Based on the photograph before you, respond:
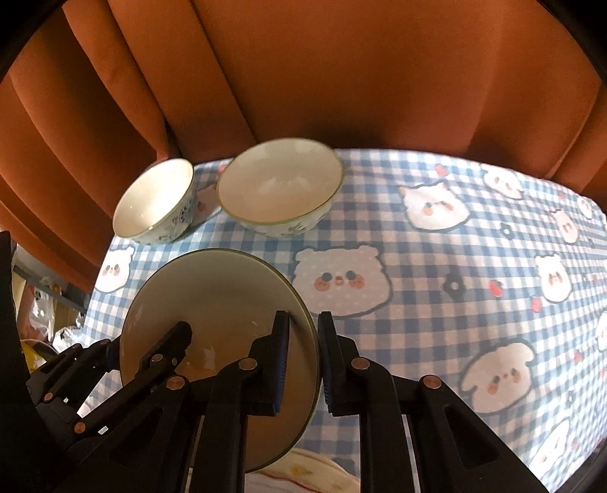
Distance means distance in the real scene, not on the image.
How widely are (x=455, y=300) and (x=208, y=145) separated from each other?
39.3 cm

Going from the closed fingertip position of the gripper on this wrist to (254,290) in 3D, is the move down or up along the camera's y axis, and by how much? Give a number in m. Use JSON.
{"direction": "up", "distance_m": 0.020}

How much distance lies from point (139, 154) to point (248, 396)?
49.1 centimetres

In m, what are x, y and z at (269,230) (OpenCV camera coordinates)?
(-0.027, -0.026, 0.200)

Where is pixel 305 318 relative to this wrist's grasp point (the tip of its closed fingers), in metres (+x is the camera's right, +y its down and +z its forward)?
(0.001, -0.011, -0.027)

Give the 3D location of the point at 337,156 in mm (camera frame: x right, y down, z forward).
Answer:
(36, -106, 219)

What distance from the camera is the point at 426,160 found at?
11.79 inches

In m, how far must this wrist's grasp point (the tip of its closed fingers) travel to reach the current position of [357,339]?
0.096

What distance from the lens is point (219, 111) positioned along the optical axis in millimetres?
257

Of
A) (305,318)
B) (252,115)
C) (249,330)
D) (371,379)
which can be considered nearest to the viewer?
(371,379)

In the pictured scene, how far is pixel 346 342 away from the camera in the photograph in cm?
9.0

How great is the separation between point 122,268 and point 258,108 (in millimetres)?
304

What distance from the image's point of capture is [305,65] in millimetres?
206

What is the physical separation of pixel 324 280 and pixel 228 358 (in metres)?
0.128

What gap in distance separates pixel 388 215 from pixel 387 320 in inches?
4.98

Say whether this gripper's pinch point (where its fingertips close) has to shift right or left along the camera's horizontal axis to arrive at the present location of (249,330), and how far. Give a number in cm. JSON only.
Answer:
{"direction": "left", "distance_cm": 3.2}

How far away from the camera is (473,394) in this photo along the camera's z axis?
6.10 inches

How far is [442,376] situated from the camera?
172mm

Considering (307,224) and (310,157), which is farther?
(310,157)

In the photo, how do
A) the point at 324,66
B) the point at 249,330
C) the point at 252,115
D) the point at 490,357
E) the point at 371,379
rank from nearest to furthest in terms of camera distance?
1. the point at 371,379
2. the point at 249,330
3. the point at 490,357
4. the point at 324,66
5. the point at 252,115

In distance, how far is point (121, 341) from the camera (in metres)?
0.110

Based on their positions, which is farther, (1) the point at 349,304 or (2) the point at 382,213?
(2) the point at 382,213

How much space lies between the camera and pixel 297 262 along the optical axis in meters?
0.247

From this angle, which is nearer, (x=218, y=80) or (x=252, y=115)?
(x=218, y=80)

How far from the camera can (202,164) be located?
0.352 metres

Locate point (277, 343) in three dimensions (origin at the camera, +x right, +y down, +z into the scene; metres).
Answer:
(-0.010, 0.033, 0.089)
